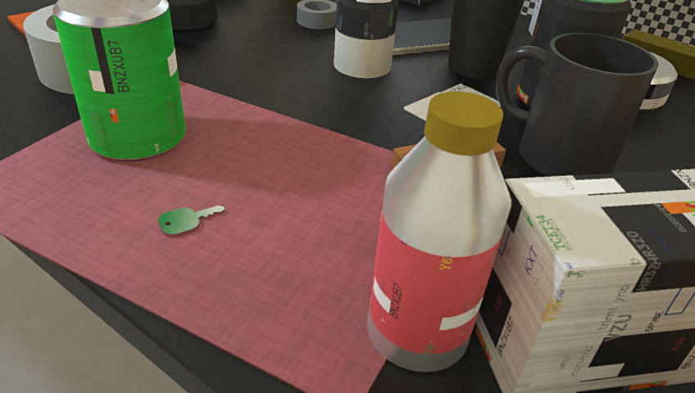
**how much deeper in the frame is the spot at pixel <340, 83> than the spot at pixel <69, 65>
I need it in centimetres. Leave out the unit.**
16.6

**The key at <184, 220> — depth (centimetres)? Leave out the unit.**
36.4

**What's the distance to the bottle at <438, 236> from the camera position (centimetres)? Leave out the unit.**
23.1

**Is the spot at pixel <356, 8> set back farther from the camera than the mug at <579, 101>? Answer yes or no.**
Yes

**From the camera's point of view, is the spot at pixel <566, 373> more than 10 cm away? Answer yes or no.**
Yes

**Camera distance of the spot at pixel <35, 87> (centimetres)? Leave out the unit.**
50.2

